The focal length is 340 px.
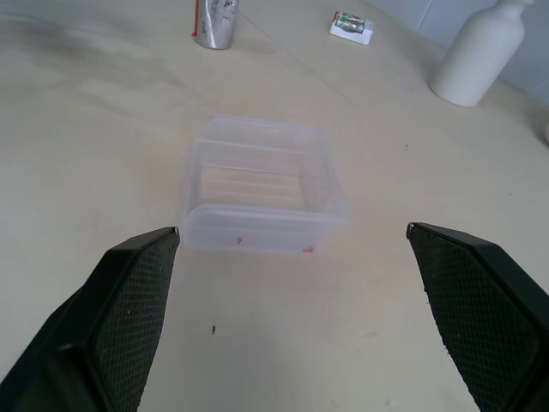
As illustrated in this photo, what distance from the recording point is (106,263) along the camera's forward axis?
71 mm

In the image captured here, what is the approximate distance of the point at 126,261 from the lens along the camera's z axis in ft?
0.234

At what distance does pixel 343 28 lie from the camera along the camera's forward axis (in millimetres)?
602

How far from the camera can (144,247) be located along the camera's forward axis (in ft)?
0.256

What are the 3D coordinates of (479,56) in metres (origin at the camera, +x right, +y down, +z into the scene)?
(0.293, -0.205, 0.465)

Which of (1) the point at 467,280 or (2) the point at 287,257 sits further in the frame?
(2) the point at 287,257

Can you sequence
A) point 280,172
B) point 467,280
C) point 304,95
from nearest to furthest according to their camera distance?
point 467,280, point 280,172, point 304,95

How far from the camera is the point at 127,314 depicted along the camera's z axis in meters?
0.067

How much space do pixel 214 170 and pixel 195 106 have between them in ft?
0.332

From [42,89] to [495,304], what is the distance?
37.8 centimetres

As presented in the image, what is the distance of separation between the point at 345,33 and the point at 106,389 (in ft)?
2.172

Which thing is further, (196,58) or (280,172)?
(196,58)

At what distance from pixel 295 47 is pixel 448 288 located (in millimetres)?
516

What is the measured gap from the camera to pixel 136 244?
8.0 centimetres

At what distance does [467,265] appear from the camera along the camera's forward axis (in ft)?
0.243

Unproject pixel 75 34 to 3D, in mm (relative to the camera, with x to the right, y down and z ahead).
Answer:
(-227, -199, 397)

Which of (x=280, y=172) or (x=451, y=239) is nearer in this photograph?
(x=451, y=239)

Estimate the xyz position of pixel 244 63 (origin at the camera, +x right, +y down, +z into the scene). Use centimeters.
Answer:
(-3.1, -18.6, 44.7)

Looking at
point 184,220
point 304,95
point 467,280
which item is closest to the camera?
point 467,280

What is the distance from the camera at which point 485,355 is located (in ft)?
0.223

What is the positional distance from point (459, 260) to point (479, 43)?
0.511 m

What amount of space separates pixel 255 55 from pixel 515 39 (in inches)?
13.76

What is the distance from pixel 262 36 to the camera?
52.7cm
